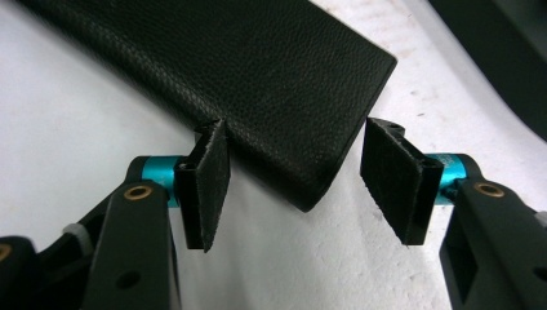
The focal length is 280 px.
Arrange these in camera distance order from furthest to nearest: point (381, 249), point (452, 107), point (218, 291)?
point (452, 107)
point (381, 249)
point (218, 291)

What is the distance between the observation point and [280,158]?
0.321 ft

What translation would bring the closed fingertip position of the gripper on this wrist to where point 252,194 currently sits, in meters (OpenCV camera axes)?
(-0.017, 0.010, 0.003)

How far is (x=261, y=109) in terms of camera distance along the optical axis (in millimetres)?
104

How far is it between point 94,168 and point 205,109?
49 millimetres

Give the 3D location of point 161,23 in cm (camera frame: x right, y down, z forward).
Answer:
(-4.4, -5.2, 11.1)

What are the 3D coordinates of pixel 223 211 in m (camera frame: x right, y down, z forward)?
(-0.019, 0.022, 0.110)

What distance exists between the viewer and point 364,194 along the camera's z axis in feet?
0.419

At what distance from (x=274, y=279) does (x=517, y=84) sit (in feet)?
0.608

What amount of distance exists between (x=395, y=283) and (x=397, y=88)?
105mm

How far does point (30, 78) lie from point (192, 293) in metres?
0.108

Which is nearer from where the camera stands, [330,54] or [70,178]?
[70,178]

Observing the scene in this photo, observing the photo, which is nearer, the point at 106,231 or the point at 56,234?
the point at 106,231

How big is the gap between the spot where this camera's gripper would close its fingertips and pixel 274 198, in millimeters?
15

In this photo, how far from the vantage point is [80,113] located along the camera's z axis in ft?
0.370

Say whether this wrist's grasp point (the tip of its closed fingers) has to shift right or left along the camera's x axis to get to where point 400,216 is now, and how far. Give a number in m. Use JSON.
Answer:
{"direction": "right", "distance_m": 0.028}

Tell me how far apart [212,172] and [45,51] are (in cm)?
10.4

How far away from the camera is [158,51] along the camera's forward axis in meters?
0.104

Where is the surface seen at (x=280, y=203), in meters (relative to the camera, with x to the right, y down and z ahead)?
(0.003, 0.020, 0.117)

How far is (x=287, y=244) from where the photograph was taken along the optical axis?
0.111m

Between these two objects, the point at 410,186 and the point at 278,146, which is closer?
the point at 410,186

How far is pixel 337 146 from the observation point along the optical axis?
0.105 metres

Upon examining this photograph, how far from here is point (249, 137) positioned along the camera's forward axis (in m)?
0.098

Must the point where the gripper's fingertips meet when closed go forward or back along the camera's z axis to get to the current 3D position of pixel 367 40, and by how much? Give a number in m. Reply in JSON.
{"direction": "forward", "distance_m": 0.031}

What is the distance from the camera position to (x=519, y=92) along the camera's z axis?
0.559ft

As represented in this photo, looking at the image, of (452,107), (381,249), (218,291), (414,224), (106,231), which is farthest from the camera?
(452,107)
